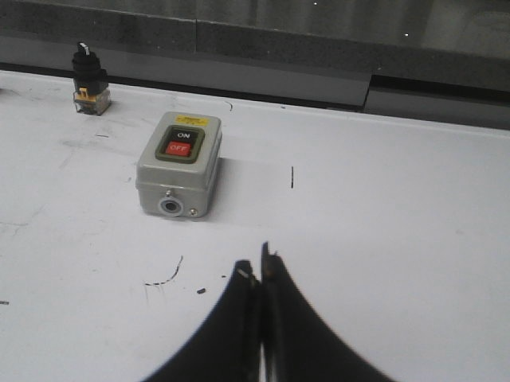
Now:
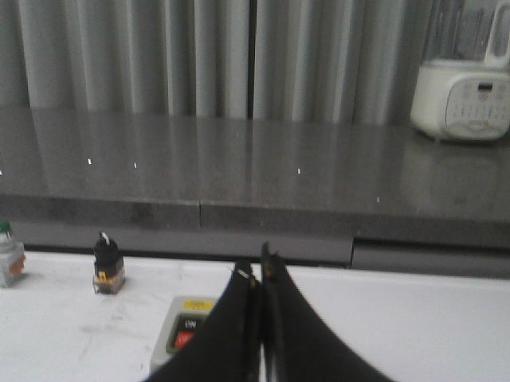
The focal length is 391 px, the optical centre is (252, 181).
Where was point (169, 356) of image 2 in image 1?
[158, 160]
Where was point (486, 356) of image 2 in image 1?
[501, 197]
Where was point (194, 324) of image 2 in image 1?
[187, 135]
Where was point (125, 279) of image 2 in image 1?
[111, 102]
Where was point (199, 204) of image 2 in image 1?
[196, 21]
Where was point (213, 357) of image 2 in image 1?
on the gripper
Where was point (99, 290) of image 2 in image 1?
[81, 110]
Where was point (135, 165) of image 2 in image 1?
out of view
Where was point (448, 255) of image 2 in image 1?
[472, 103]
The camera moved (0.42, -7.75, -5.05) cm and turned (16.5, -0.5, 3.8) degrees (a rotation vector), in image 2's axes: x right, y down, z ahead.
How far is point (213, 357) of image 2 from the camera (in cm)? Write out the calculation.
Same point in image 1: it moves with the camera, so can't triangulate
Estimated depth ≈ 6.7 cm
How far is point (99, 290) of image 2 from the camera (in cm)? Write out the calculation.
Same point in image 1: (81, 110)
Lens distortion: small
Corrected for the turn = (81, 110) rotated by (-16.5, 0.5, -3.8) degrees = (86, 235)
Shift in y = 235 − 290 = -55 px
Pixels from centre = 235 − 181 = 54 px
Depth = (focal length × move down − pixels from centre × move ahead) / shift = (391 × (-7.75) − 54 × (-5.05)) / (-55) = (-3030.25 − (-272.7)) / (-55) = -2757.55 / (-55) = 50.1 cm
